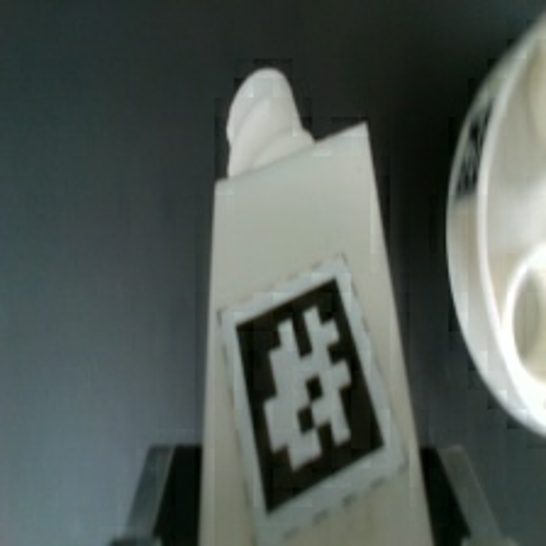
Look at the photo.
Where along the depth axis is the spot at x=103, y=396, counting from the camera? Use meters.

0.18 meters.

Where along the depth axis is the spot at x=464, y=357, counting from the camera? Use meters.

0.17 meters.

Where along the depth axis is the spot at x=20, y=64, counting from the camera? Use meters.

0.18 meters.

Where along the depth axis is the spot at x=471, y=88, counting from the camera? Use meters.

0.17 meters.

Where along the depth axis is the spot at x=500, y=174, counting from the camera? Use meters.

0.15 meters.

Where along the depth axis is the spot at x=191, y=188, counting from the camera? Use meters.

0.18 meters.

